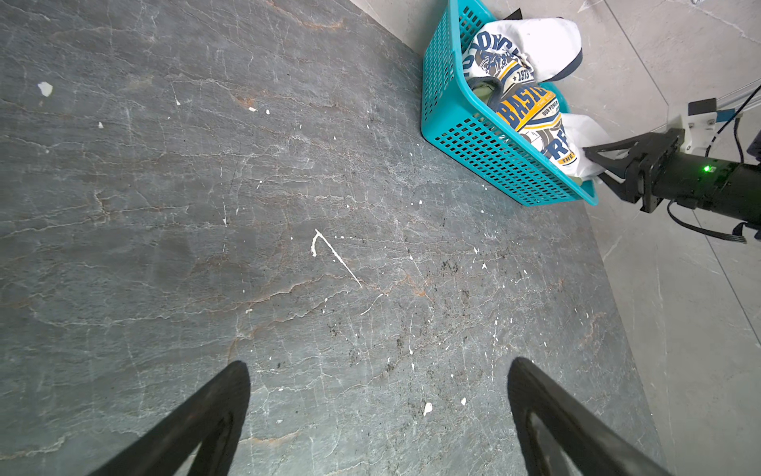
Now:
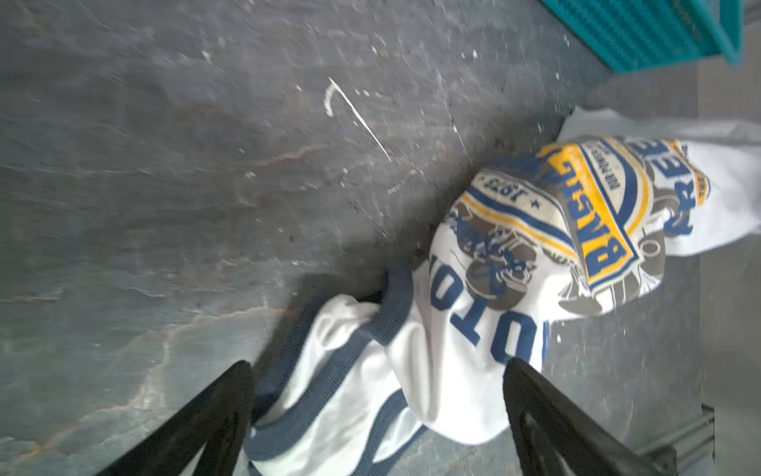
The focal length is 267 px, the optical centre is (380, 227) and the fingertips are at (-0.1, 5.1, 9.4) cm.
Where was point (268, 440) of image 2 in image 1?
out of view
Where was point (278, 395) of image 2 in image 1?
out of view
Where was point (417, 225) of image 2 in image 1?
[386, 342]
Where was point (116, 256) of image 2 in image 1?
[122, 398]
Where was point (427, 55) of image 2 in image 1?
[386, 206]
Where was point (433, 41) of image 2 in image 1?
[389, 196]
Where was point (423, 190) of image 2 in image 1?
[389, 310]
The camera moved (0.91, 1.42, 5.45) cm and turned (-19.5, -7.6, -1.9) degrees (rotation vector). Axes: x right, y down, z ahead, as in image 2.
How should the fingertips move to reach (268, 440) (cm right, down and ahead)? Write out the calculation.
Match in image 1: out of view, so can't triangulate
Depth ≈ 14.1 cm
Right of the camera ≈ -5.9 cm
Down from the camera ≈ 10.6 cm
Offset = (right, down, depth) - fingertips = (-5.9, 10.6, 14.1) - (-0.1, 5.1, 9.4) = (-5.8, 5.5, 4.7) cm
Would the fingertips close on that exact spot? no
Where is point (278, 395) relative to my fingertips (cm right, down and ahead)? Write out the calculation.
Match in image 1: out of view, so can't triangulate
Depth ≈ 15.2 cm
Right of the camera ≈ -5.8 cm
Down from the camera ≈ 9.0 cm
Offset = (right, down, depth) - fingertips = (-5.8, 9.0, 15.2) - (-0.1, 5.1, 9.4) = (-5.7, 3.9, 5.8) cm
Would the fingertips close on that exact spot? no
